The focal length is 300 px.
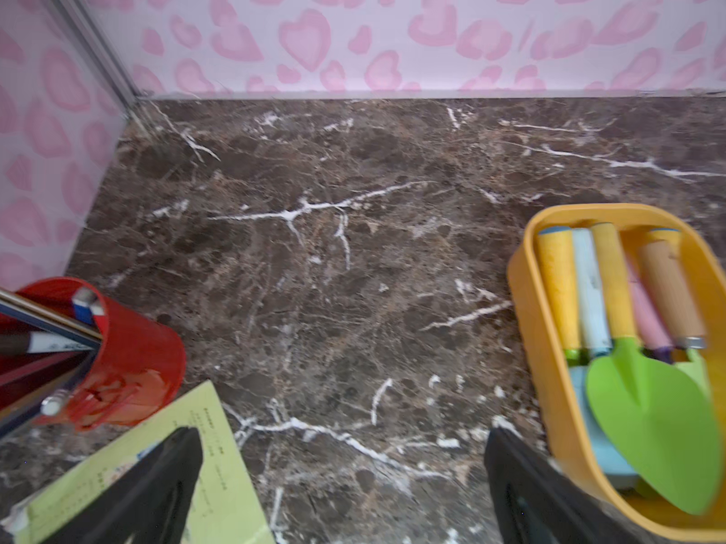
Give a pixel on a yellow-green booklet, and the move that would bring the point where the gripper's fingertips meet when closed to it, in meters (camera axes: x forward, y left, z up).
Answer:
[227, 471], offset (0.165, 0.113, -0.115)

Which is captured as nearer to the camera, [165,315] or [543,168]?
[165,315]

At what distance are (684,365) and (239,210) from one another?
453 mm

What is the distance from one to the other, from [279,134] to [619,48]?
0.485m

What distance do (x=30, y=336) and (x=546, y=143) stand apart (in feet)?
1.910

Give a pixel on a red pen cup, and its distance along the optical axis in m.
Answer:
(138, 372), 0.227 m

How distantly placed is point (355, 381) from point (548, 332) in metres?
0.173

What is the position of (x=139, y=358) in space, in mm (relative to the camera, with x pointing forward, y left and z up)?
(228, 177, -64)

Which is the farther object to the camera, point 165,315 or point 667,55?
point 667,55

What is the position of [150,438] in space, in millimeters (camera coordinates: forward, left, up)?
(264, 194, -143)

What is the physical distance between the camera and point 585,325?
0.898 feet

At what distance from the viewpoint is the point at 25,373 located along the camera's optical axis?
19.1 centimetres

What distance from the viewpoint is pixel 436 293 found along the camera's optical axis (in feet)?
1.115

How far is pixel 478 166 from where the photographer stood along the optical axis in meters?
0.416

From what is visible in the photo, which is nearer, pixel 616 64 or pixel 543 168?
pixel 543 168

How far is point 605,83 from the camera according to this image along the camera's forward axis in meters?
0.488

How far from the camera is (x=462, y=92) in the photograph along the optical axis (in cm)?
47.8

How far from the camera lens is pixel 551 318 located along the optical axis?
265 millimetres

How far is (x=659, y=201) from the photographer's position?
407mm
